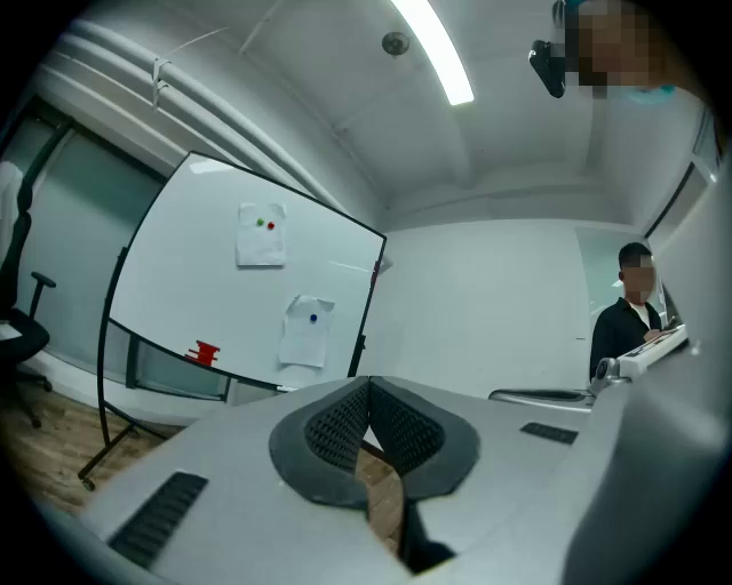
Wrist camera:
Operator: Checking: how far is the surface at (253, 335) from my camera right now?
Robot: 620 mm
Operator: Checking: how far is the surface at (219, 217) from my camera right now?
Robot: 583 mm
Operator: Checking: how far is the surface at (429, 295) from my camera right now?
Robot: 1658 mm
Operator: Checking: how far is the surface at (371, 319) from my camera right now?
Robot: 1965 mm
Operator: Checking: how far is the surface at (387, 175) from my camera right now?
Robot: 2273 mm
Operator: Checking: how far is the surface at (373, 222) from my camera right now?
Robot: 2503 mm
